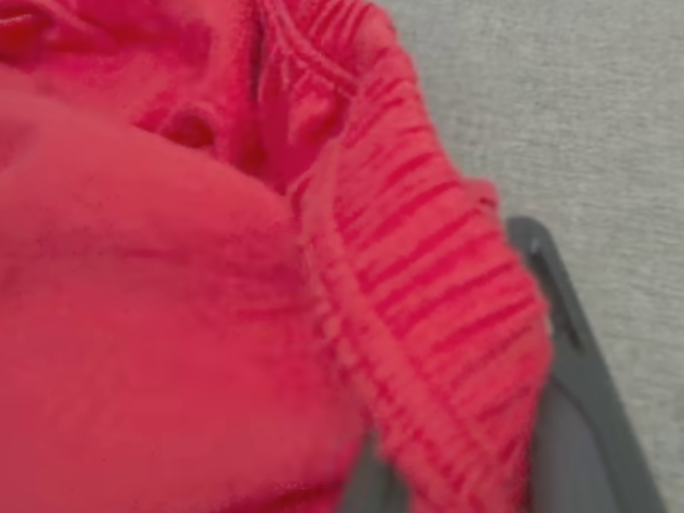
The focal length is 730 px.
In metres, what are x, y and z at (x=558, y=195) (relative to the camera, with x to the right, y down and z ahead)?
(0.054, -0.015, 0.179)

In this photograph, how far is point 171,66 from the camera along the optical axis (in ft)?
0.662

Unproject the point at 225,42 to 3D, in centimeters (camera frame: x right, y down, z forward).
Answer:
(-2.8, -5.3, 18.5)

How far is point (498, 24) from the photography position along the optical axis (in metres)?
0.220

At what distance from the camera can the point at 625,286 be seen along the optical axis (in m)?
0.162

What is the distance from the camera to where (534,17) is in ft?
0.719

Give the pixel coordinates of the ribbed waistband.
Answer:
[424, 327]

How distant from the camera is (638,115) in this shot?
189mm

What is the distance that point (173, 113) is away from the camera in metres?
0.190

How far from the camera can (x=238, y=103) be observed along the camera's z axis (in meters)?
0.183

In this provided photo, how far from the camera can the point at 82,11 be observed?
213 mm
